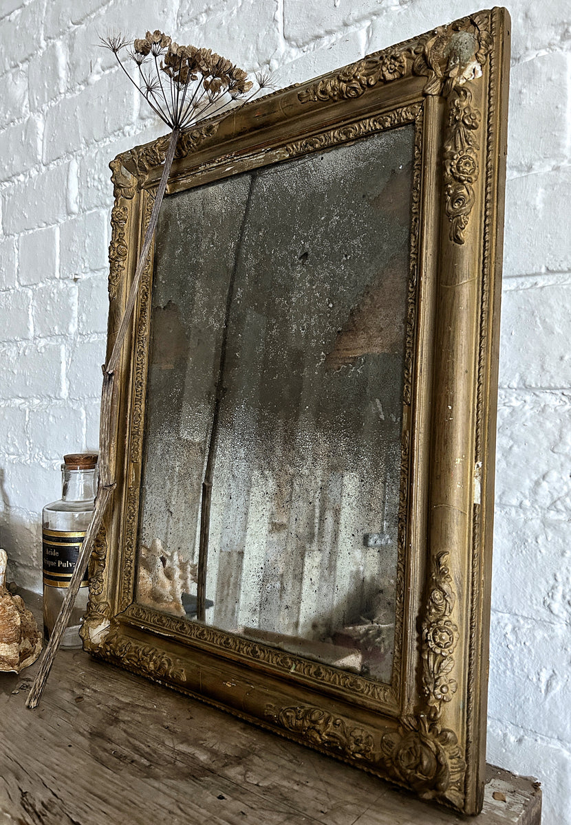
Question: Which one's further back, the spot at (449,262) or the glass apothecary bottle?
[A] the spot at (449,262)
[B] the glass apothecary bottle
Answer: B

Question: Check whether the distance from the camera to the dried plant stem seen at (104,442) is below 2000 mm.
[A] Yes
[B] No
Answer: A

Question: Would the spot at (150,524) be more than 1700 mm from the camera in this shot?
[A] No
[B] Yes
Answer: A

Question: From the camera, how far is the spot at (428,327)?
[A] 1463 mm
[B] 702 mm
Answer: B

Question: What depth would a depth sensor at the camera report for the spot at (111,113)?
[A] 1501 mm
[B] 2126 mm
[C] 1060 mm
[D] 749 mm
Answer: C

